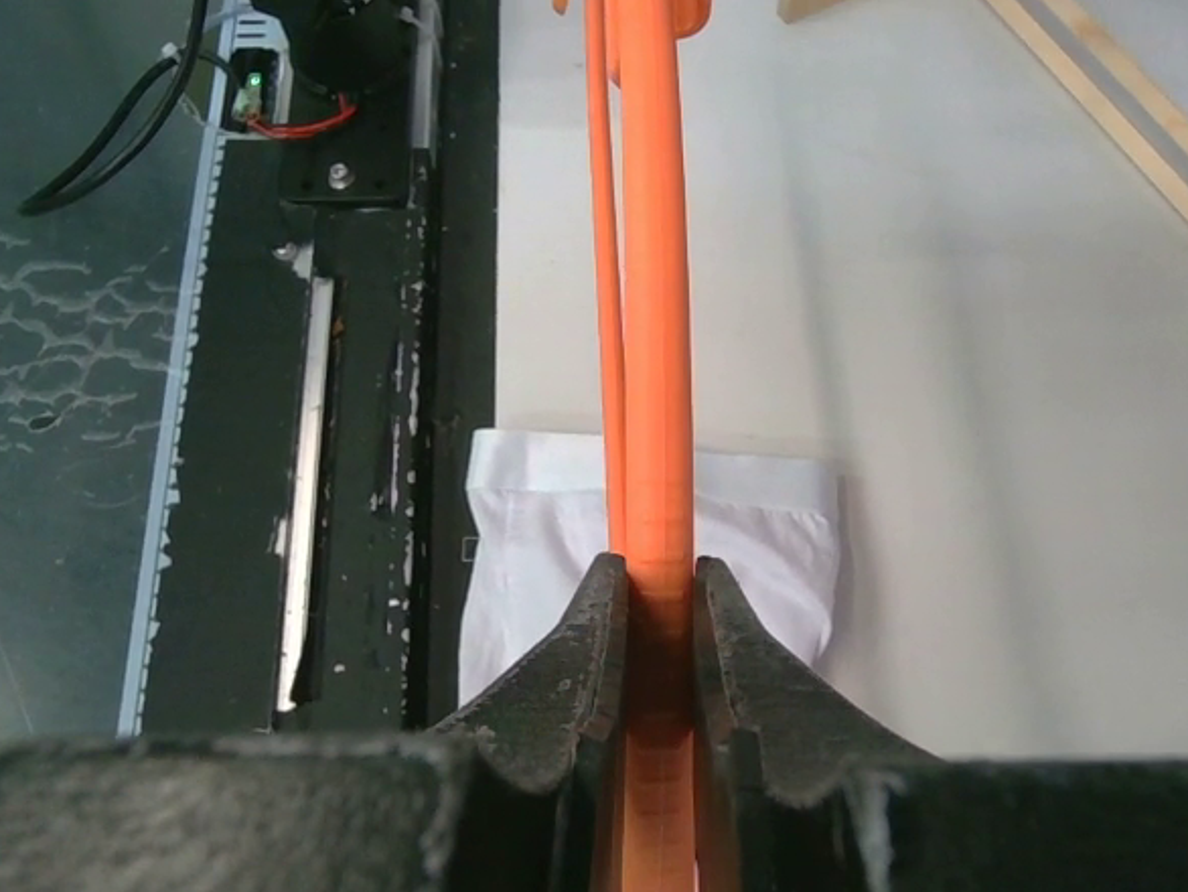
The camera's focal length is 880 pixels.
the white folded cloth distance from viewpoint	16.7 inches
